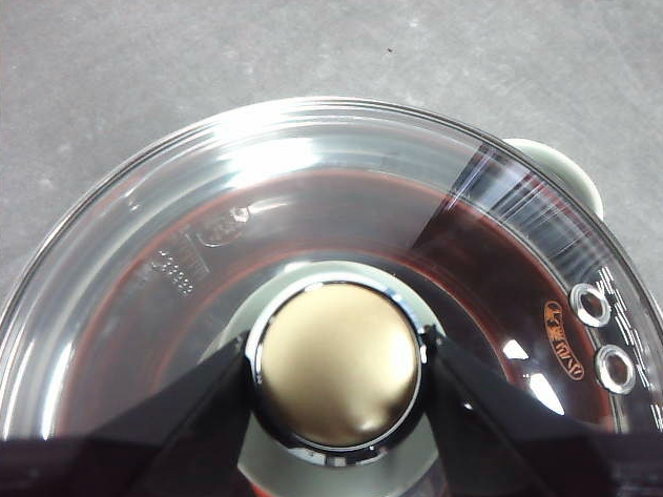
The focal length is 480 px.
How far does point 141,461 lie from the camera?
67 mm

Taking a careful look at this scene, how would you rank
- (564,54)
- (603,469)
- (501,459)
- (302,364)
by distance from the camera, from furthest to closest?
(564,54)
(302,364)
(501,459)
(603,469)

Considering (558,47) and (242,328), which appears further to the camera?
(558,47)

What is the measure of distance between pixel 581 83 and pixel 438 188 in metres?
0.313

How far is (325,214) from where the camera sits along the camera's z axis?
0.184 metres

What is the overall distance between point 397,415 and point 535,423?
0.107 feet

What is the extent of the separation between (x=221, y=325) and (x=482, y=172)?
11.3 centimetres

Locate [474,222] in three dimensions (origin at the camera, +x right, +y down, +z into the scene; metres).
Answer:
(0.054, -0.010, 0.179)

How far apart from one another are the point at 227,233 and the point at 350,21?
1.099 ft

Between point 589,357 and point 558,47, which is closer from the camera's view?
point 589,357

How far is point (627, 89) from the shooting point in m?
0.408

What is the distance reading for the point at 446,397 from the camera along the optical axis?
0.335 feet

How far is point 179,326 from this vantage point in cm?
17.5

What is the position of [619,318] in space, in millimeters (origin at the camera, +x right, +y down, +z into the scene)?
(98, 24, 162)

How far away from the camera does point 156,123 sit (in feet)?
1.271

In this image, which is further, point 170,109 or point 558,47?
point 558,47

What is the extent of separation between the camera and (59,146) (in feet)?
1.252

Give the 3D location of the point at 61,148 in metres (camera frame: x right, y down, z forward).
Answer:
(-0.212, -0.079, 0.380)

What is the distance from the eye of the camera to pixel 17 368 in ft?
0.486

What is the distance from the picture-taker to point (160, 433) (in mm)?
79

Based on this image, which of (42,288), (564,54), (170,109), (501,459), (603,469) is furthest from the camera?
(564,54)

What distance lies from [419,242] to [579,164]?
0.857ft

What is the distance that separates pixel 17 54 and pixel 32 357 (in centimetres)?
38.6
